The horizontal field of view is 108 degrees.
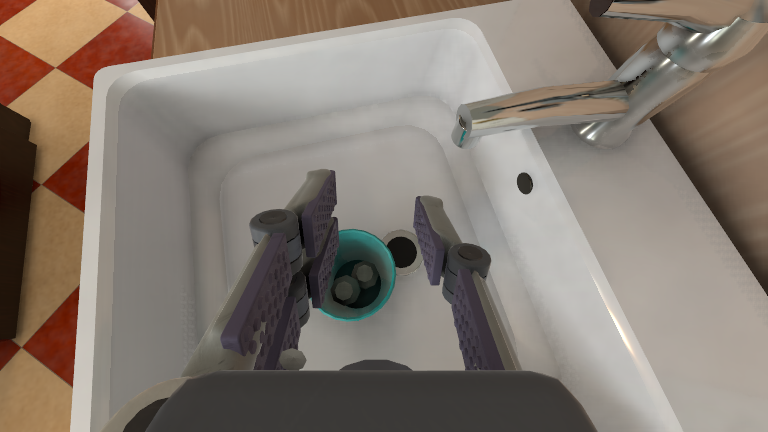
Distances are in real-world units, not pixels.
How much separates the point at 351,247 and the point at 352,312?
61 millimetres

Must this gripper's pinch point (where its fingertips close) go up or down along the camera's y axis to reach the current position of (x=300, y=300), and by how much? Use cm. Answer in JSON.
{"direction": "down", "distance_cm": 2.5}

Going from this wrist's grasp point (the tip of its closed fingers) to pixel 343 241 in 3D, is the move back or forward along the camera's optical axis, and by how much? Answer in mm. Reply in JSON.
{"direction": "forward", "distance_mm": 124}

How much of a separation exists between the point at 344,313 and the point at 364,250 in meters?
0.067

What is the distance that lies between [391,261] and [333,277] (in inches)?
4.28

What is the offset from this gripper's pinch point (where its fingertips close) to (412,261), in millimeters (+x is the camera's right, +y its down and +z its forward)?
(37, 47, 195)

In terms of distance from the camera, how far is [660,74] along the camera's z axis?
0.615ft

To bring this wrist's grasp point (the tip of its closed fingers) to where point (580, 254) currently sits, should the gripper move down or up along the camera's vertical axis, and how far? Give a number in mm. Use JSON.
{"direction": "down", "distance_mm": 26}

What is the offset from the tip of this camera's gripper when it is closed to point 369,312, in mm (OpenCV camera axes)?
(-7, 69, 85)

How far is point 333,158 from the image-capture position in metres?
0.366

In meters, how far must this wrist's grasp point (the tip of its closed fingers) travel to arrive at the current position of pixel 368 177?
0.235

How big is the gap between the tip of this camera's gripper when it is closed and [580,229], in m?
0.189

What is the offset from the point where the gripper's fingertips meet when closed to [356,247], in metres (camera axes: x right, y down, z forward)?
(-0.024, 0.026, 0.147)

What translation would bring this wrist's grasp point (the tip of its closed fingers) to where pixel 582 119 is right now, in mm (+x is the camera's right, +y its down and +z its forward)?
(152, -78, 77)

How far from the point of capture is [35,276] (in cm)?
104.9

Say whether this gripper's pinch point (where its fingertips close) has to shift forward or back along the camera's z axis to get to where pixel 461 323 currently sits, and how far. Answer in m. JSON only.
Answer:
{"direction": "back", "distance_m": 0.048}

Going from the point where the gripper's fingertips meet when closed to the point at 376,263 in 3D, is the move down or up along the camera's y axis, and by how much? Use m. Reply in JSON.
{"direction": "down", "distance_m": 0.045}

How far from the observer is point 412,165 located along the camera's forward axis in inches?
14.48

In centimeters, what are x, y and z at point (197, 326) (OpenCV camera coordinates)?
(-18.4, 10.9, 27.7)

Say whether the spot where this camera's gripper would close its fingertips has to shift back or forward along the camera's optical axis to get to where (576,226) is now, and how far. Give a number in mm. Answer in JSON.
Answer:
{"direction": "forward", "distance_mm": 97}
